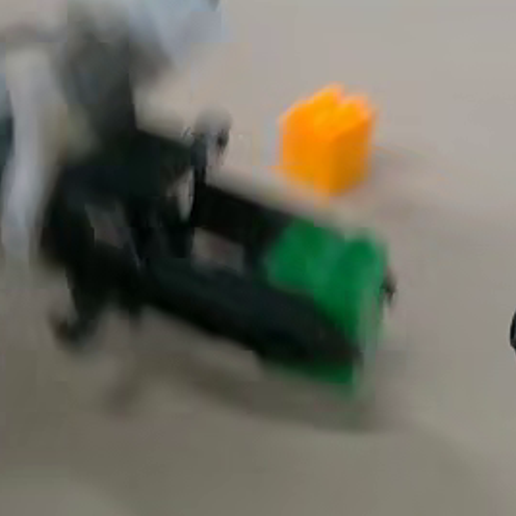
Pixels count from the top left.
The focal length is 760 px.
- How wide does the orange cube at <326, 128> measure (centimetres)? Just the number.
= 4.3
- please estimate depth for the orange cube at <326, 128>
(in centimetres) Just the number.
= 35.6
